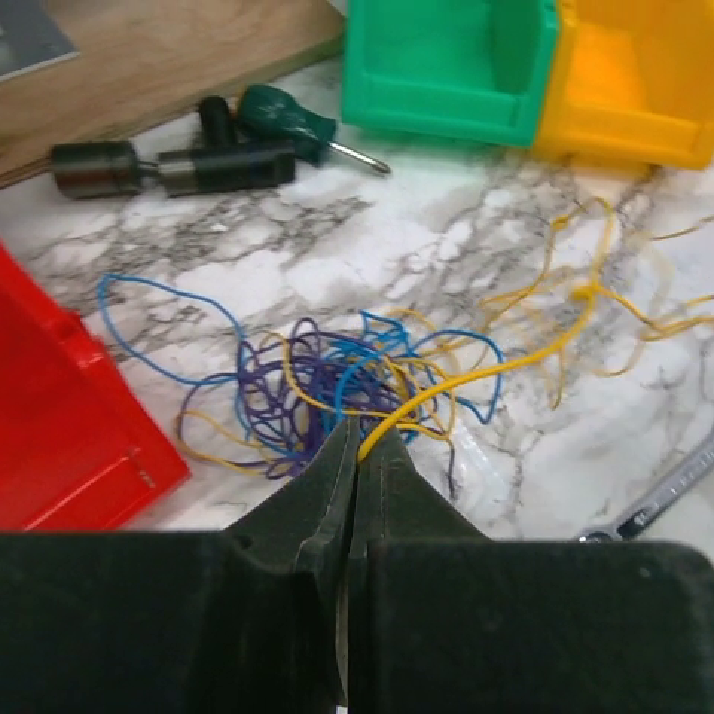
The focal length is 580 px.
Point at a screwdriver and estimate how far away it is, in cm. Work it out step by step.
Location: (268, 112)
Edge pixels: (240, 98), (385, 173)
Size in pixels = √((385 − 240)² + (173 − 98)²) = 163 px
True size ≈ 9.4 cm
Distance = focal length × true size / size in pixels = 580 × 9.4 / 163 = 33.4 cm
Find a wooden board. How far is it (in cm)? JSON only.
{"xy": [153, 55], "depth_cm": 36.1}
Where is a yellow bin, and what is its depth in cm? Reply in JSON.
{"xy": [646, 70], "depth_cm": 43.8}
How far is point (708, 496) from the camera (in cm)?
30.7
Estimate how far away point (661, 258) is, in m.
0.37
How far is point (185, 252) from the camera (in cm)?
32.0
